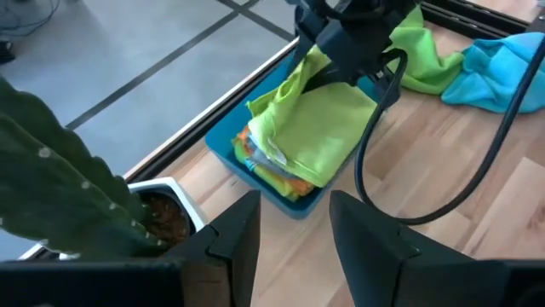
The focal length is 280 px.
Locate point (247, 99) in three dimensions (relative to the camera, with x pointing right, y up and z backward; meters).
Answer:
(-0.043, 0.090, -0.442)

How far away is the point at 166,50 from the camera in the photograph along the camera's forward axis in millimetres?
1979

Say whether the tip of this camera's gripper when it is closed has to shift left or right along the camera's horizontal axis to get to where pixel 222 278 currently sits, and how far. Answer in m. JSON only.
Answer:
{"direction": "left", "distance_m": 0.020}

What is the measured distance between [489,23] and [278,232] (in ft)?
1.91

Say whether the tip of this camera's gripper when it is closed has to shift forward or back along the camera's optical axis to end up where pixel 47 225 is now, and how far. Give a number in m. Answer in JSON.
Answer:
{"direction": "forward", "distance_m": 0.048}

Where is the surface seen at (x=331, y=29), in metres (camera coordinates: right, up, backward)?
(0.058, 0.128, -0.277)

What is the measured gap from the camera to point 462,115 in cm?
45.7

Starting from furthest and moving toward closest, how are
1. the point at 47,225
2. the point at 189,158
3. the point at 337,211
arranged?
the point at 189,158, the point at 47,225, the point at 337,211

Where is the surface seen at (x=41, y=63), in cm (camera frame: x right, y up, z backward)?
(-172.2, 68.1, -201.6)

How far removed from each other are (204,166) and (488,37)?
585 millimetres

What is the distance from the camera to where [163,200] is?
11.59 inches

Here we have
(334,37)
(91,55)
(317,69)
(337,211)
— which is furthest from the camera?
(91,55)

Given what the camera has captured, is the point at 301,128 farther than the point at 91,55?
No

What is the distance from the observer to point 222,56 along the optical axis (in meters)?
1.89

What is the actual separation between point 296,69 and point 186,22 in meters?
2.13

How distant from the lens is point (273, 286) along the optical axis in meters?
0.36

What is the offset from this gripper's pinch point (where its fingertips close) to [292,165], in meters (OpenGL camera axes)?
(0.013, 0.006, -0.245)

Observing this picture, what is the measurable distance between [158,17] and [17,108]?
245.1 centimetres

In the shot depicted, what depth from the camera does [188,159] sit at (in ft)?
1.52

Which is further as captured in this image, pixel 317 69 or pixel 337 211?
pixel 317 69

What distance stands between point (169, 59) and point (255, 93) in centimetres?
173.8

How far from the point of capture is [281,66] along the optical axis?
0.47 m

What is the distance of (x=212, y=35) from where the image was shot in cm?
202.2

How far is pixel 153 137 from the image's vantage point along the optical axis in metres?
1.59

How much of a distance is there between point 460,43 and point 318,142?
411 millimetres

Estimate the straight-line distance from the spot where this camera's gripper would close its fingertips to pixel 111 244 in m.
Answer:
0.17
